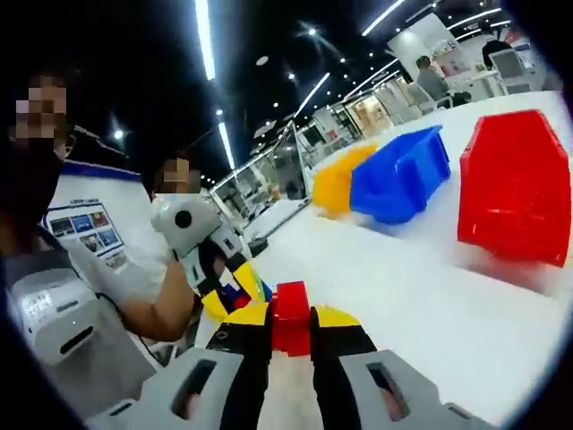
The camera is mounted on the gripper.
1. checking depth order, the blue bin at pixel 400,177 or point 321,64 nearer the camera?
The blue bin at pixel 400,177, I think.
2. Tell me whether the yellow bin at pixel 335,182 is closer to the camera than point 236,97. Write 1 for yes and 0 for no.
1
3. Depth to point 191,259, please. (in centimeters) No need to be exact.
I'd estimate 21 cm.
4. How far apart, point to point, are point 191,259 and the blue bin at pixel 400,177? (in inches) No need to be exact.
My estimate is 11 in.
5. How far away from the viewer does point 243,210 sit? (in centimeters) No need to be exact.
The camera is 129 cm from point 243,210.
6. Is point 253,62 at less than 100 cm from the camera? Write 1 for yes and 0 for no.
0
